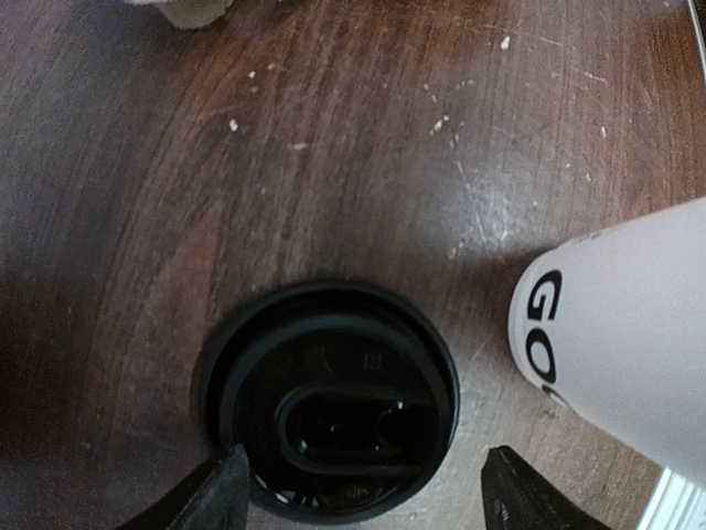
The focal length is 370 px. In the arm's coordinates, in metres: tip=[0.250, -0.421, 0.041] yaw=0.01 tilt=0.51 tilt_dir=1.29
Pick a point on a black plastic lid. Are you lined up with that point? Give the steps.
Black plastic lid: at (331, 398)
Spot straight below the gripper: (360, 451)
Error right in the picture ≈ -0.009 m
Error up in the picture ≈ 0.017 m
Picture right, in the arm's axes = (cos(yaw), sin(yaw)) = (cos(0.01), sin(0.01)) = (1.000, 0.010)
Picture up, in the arm's axes = (-sin(yaw), cos(yaw)) = (-0.010, 1.000)
Move = error right * picture right + error up * picture up = -0.009 * (1.000, 0.010) + 0.017 * (-0.010, 1.000) = (-0.009, 0.017) m
New position = tip + move = (0.250, -0.421) + (-0.009, 0.017) = (0.241, -0.404) m
Distance to move = sqrt((-0.009)^2 + 0.017^2) = 0.019 m
Lined up (within 0.02 m)? 0.019 < 0.02, so yes
